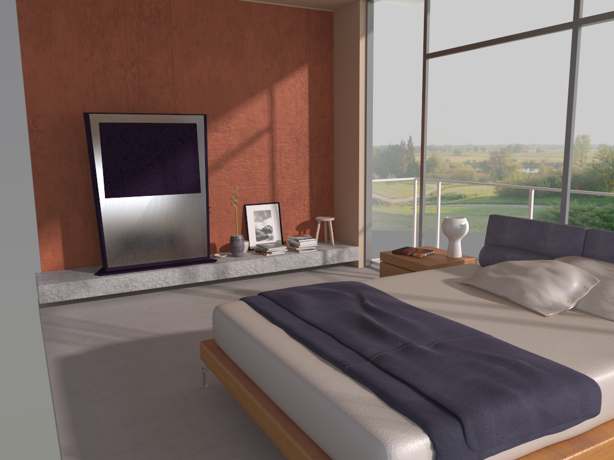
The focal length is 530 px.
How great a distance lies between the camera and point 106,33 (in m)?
5.40

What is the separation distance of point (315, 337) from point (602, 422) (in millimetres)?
1326

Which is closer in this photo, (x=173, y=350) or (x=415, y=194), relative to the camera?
(x=173, y=350)

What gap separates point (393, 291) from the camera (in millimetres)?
3499

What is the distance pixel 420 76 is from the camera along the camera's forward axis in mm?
22143

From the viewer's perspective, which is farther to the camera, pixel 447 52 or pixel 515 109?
pixel 515 109

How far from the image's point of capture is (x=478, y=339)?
259 cm

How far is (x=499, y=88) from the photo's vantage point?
21637mm

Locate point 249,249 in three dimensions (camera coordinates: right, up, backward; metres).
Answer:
(-0.69, -0.23, -6.36)

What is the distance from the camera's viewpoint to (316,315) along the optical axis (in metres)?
2.95

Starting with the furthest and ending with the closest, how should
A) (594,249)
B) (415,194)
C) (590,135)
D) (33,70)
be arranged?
(590,135) > (415,194) > (33,70) > (594,249)

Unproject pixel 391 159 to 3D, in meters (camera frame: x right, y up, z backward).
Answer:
(3.66, 3.06, -22.91)

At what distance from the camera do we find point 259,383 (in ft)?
8.65

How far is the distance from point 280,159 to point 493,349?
447 centimetres

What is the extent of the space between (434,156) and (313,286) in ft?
65.7

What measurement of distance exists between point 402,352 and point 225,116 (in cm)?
437

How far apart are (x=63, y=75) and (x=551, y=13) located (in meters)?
20.8

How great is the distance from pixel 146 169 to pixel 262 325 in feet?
9.99

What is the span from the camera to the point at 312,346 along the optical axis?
99.9 inches

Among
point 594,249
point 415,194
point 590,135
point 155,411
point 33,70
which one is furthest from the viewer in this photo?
point 590,135

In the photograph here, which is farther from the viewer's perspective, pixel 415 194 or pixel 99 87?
pixel 415 194

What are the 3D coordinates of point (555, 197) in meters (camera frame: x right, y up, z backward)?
(10.24, 1.32, -21.91)

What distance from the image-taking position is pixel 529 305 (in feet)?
10.2
